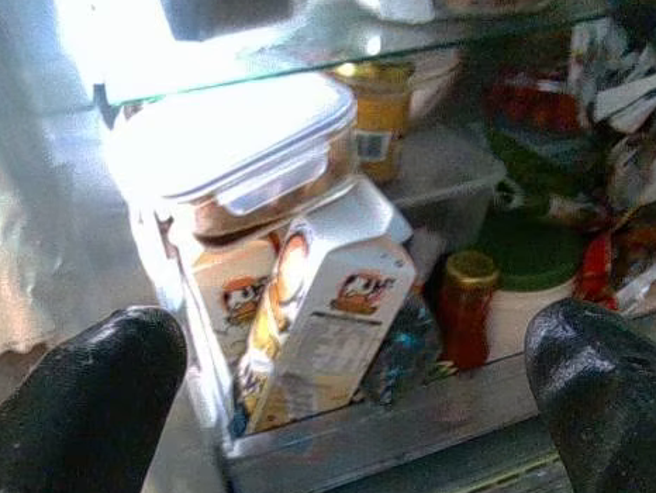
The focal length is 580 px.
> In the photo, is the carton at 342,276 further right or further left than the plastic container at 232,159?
right
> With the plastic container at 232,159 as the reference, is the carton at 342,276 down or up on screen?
down
